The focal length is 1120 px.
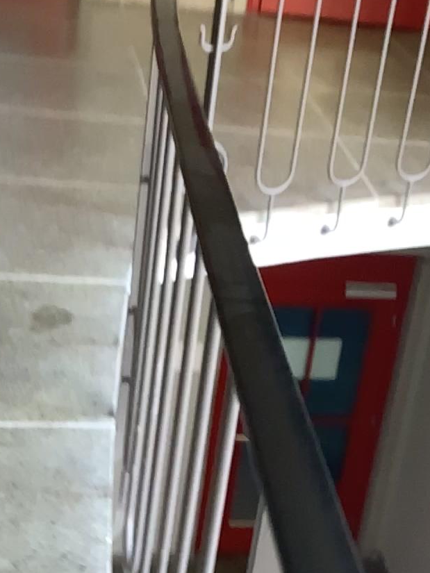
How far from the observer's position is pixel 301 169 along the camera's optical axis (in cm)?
402

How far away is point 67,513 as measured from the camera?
2.13 metres

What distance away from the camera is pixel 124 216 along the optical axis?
3393 millimetres

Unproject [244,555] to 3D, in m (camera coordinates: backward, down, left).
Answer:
(-0.83, 0.20, -0.02)

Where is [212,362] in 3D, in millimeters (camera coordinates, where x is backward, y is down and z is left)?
(-1117, 75, 1)

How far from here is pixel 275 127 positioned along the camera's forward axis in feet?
14.2

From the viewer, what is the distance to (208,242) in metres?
1.13

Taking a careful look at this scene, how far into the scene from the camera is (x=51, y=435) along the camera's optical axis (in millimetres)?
2339

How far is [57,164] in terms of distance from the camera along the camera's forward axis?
3.68m

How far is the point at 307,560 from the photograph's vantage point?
68cm

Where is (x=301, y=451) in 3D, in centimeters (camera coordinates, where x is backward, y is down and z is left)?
(-79, 12, -6)

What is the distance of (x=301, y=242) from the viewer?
378cm
